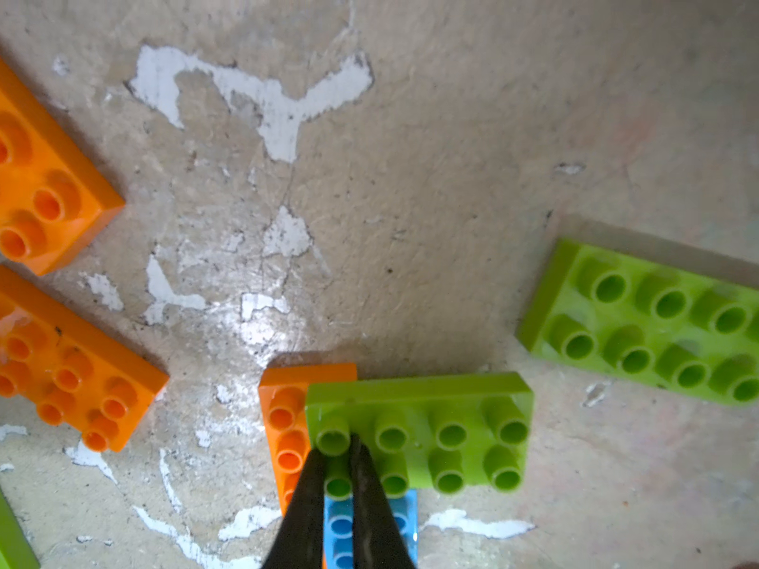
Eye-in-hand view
(1) Turn the picture a full 360 degrees. Is the orange brick at (283, 424) now to the right or left of the lime green lego brick at (423, 433)?
Solution: left
(2) When swapping the orange brick at (283, 424) and the lime green lego brick at (423, 433), which object travels toward the right of the frame: the lime green lego brick at (423, 433) or the orange brick at (283, 424)?
Solution: the orange brick
